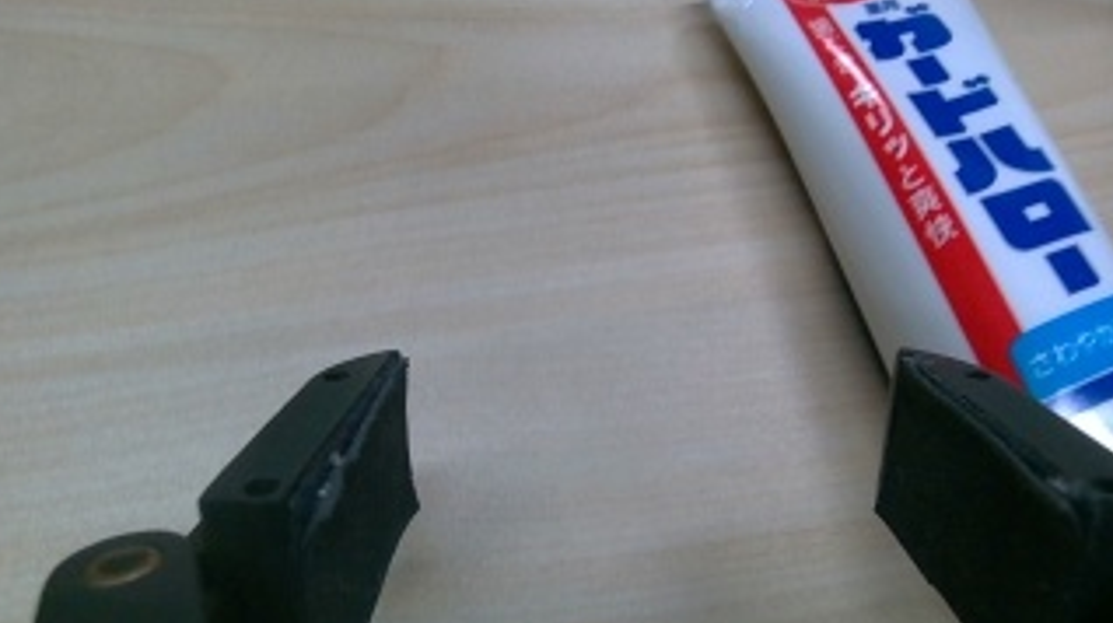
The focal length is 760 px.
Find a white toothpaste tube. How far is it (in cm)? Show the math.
Location: (988, 274)
Edges: (869, 321), (1083, 195)
Span in pixels = sqrt((1083 - 869)^2 + (321 - 195)^2) = 248 px
Real span ≈ 4.2 cm
Depth = focal length * real span / span in pixels = 760 * 4.2 / 248 = 12.9 cm
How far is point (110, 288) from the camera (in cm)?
13.2
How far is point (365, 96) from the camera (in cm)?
15.2
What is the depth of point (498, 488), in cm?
13.1
